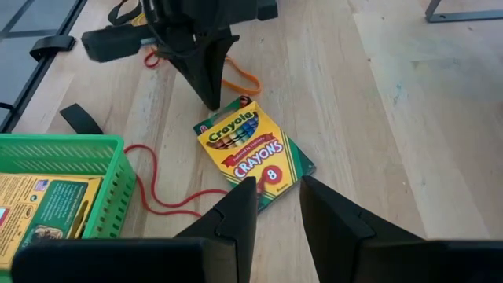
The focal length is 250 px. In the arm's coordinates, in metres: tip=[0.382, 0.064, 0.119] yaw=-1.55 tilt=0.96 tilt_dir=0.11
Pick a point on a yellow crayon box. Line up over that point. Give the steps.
Yellow crayon box: at (250, 149)
Where the gripper would land: (283, 245)
Error right in the image ≈ -0.025 m
Error up in the image ≈ 0.082 m
Image right, in the arm's axes = (cos(yaw), sin(yaw)) = (cos(-1.55), sin(-1.55)) = (0.021, -1.000)
Image up, in the arm's axes = (-sin(yaw), cos(yaw)) = (1.000, 0.021)
Move = error right × image right + error up × image up = -0.025 × (0.021, -1.000) + 0.082 × (1.000, 0.021) = (0.081, 0.027) m
Goal = tip + move = (0.382, 0.064) + (0.081, 0.027) = (0.463, 0.091) m
Length of the move = √(0.081² + 0.027²) = 0.085 m
Lined up to begin with (within 0.02 m)? 0.085 ≥ 0.02, so no
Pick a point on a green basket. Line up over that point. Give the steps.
Green basket: at (71, 145)
Where the gripper would land: (283, 245)
Error right in the image ≈ -0.173 m
Error up in the image ≈ 0.071 m
Image right, in the arm's axes = (cos(yaw), sin(yaw)) = (cos(-1.55), sin(-1.55)) = (0.021, -1.000)
Image up, in the arm's axes = (-sin(yaw), cos(yaw)) = (1.000, 0.021)
Move = error right × image right + error up × image up = -0.173 × (0.021, -1.000) + 0.071 × (1.000, 0.021) = (0.067, 0.174) m
Goal = tip + move = (0.382, 0.064) + (0.067, 0.174) = (0.449, 0.238) m
Length of the move = √(0.067² + 0.174²) = 0.186 m
Lined up to begin with (within 0.02 m)? 0.186 ≥ 0.02, so no
